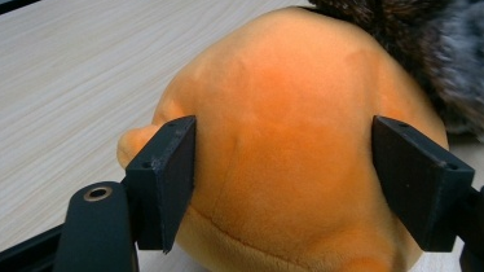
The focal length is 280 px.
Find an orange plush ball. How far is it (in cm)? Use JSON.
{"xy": [284, 90], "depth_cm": 8.6}
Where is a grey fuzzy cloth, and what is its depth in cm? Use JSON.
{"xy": [453, 38], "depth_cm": 11.2}
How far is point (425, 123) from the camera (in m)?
0.102
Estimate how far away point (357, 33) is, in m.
0.103
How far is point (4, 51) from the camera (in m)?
0.299
